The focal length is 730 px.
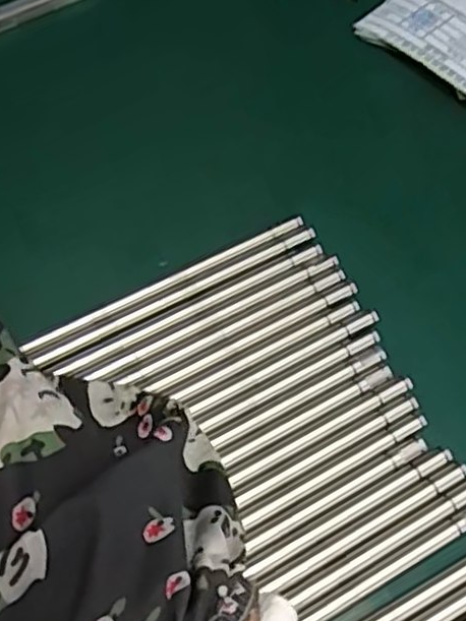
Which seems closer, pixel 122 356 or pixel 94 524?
pixel 94 524

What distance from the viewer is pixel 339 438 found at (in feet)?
0.923

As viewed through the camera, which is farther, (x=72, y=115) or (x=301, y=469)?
(x=72, y=115)

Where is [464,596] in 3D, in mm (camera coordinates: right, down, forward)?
(82, 101, 254)

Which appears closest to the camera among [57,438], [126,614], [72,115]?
[126,614]

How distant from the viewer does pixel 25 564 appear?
0.181 meters

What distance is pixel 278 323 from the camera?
307 mm

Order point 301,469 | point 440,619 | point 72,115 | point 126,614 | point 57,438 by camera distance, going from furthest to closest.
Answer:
1. point 72,115
2. point 301,469
3. point 440,619
4. point 57,438
5. point 126,614

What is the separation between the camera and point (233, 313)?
30.8cm

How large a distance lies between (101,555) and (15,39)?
0.318m

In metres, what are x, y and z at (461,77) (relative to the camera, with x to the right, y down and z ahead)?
(0.114, -0.116, 0.374)

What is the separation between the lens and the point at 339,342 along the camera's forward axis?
0.303 meters

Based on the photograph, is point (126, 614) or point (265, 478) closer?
point (126, 614)

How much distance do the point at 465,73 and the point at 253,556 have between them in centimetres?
26.2

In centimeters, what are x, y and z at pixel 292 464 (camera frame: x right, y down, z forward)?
(2.3, 5.9, 27.6)

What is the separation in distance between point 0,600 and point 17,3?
1.067 feet

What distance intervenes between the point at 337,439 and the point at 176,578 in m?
0.115

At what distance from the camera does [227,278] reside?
0.316 m

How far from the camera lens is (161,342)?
11.76 inches

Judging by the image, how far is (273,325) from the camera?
1.005ft

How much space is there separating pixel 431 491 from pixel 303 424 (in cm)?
5.4

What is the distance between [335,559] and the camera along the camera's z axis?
259mm
